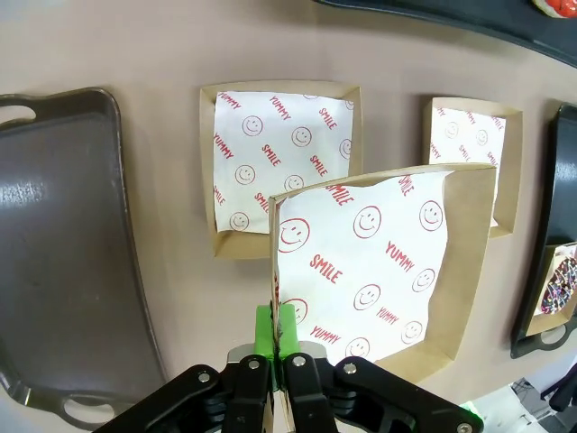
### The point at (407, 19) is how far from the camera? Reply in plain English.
Roughly 27.5 centimetres from the viewpoint.

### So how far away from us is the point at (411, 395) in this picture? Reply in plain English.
Roughly 8.0 centimetres.

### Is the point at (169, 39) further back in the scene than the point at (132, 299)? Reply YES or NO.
NO

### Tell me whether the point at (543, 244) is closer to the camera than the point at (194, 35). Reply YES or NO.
NO

